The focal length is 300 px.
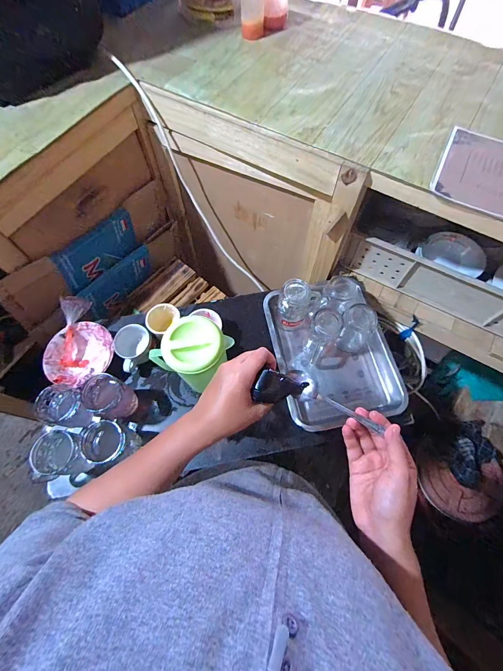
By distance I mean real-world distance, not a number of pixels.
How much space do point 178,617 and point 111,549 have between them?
0.076m

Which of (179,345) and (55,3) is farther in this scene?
(55,3)

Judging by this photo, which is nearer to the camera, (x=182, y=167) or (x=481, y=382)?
(x=182, y=167)

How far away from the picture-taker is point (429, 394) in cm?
128.3

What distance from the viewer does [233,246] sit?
1.012 metres

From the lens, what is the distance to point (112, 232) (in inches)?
33.55

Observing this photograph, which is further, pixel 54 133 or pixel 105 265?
pixel 105 265

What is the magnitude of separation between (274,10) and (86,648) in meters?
1.186

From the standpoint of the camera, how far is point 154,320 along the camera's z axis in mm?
709

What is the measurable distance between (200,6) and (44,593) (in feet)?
3.795

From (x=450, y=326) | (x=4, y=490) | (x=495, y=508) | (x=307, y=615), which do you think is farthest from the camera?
(x=4, y=490)

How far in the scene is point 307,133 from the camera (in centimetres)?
61.7

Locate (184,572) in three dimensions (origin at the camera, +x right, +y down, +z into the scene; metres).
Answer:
(-0.046, 0.164, 0.210)

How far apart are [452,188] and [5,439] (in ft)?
6.581

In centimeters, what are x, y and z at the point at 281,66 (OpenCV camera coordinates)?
(7.1, -62.9, 70.8)

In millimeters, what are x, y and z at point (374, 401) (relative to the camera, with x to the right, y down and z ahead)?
(276, 149, 681)

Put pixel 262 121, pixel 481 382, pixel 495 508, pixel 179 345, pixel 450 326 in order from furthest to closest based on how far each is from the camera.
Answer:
pixel 481 382 → pixel 495 508 → pixel 450 326 → pixel 262 121 → pixel 179 345

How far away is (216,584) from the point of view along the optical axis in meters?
0.207

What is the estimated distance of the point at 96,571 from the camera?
21.1 centimetres

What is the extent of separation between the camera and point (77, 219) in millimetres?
758

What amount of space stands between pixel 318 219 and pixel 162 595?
75.4 cm

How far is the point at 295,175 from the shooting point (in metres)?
0.657

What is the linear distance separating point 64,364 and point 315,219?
703mm
